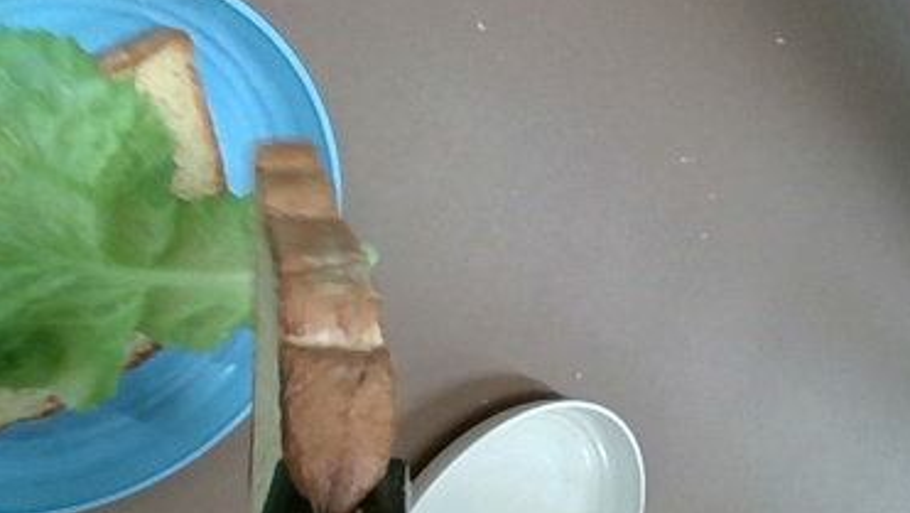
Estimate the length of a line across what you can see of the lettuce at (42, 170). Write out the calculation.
Actual size ≈ 11.3 cm
Endpoints: (12, 384), (61, 41)
Size in the image = √((61 − 12)² + (384 − 41)²) = 346 px
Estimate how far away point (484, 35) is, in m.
0.428
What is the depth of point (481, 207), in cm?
45.6
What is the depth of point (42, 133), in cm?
28.1
